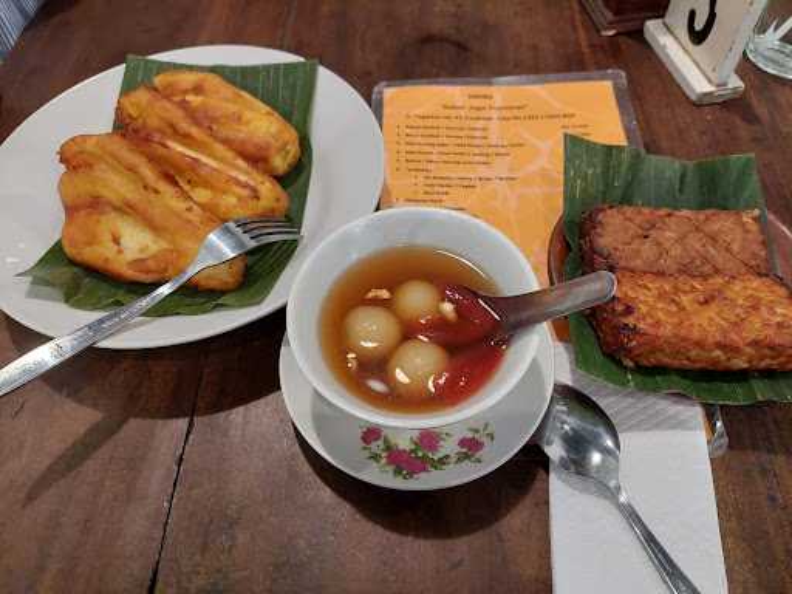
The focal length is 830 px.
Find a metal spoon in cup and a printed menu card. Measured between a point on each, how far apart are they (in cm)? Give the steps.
Metal spoon in cup: at (548, 300), depth ≈ 35.4 cm
Printed menu card: at (492, 149), depth ≈ 51.6 cm
Offset across the image ≈ 9.4 cm
Depth offset = 51.6 - 35.4 = 16.2 cm
Straight-line distance = √(offset across the image² + depth offset²) = √(9.4² + 16.2²) = 18.7 cm
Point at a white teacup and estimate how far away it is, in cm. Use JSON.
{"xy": [395, 235], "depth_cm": 39.1}
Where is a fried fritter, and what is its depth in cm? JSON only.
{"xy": [133, 217], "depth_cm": 44.6}
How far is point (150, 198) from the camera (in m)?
0.454
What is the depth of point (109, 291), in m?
0.438
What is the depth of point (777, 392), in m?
0.393
